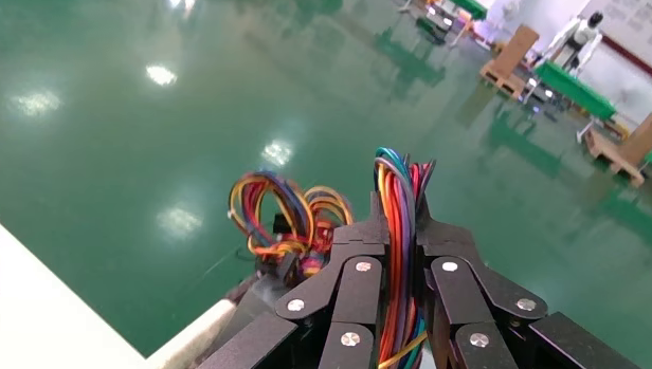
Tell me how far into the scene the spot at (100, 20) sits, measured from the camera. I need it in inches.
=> Approx. 102.5 in.
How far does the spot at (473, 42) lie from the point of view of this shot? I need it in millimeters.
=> Approx. 6064 mm.
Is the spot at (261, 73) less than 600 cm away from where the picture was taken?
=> Yes.
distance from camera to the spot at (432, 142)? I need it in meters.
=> Approx. 3.295 m.
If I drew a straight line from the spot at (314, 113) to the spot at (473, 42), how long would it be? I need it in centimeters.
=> Approx. 408.2 cm.
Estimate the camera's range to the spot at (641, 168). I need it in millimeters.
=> Approx. 5172 mm.
